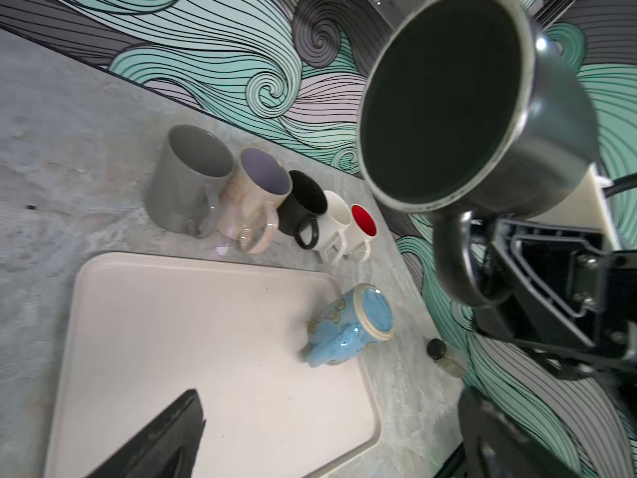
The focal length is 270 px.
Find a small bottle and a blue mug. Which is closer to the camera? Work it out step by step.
Small bottle: at (437, 349), depth ≈ 61.5 cm
Blue mug: at (349, 327), depth ≈ 36.4 cm
Depths: 36.4 < 61.5
Closer: blue mug
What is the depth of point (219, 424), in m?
0.29
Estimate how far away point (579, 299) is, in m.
0.15
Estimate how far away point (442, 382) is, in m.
0.61
